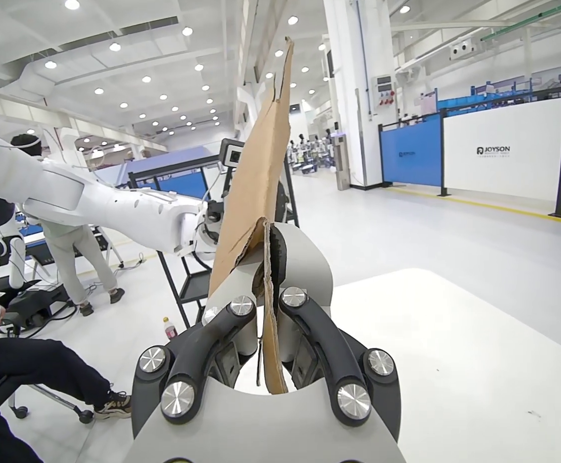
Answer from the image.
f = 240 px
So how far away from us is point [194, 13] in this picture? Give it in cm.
approx. 374.3 centimetres
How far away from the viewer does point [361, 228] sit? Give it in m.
approx. 2.946 metres
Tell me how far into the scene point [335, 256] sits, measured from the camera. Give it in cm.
approx. 238.5 centimetres
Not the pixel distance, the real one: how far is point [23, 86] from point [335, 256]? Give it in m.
approx. 5.796 metres
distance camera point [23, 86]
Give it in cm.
approx. 376.8 centimetres
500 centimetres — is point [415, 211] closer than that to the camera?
yep
